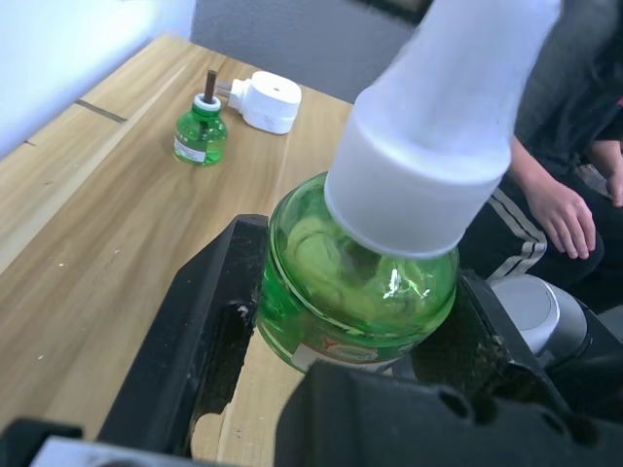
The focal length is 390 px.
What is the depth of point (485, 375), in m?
0.066
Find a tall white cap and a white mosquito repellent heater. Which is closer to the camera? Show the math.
Tall white cap: at (438, 146), depth ≈ 5.3 cm
White mosquito repellent heater: at (265, 100), depth ≈ 39.3 cm
Depths: 5.3 < 39.3
Answer: tall white cap
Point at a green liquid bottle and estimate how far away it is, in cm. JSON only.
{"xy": [354, 293], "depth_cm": 6.4}
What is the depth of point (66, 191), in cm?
28.4
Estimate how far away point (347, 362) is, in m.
0.073
